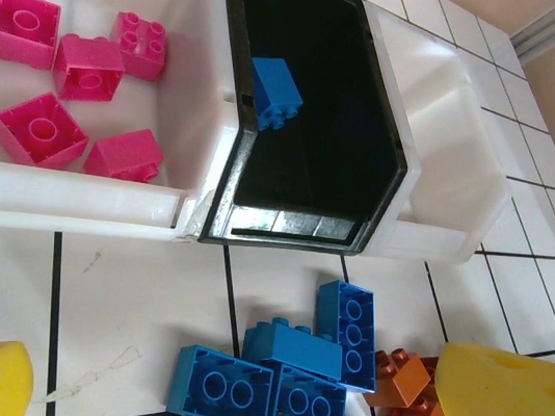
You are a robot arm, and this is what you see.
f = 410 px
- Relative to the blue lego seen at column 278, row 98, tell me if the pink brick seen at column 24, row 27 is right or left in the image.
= left
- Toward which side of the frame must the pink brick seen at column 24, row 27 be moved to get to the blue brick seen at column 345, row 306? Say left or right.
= right
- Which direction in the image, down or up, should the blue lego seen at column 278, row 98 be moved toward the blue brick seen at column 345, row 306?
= down
